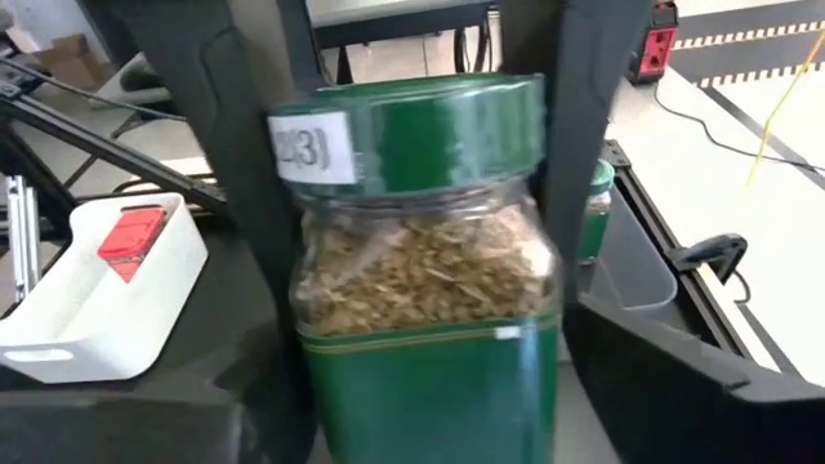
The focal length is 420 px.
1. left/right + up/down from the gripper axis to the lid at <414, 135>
Left 11 millimetres; up 48 millimetres.
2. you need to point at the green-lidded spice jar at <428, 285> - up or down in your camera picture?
Up.
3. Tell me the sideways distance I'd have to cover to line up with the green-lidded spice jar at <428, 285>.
Left 9 millimetres.
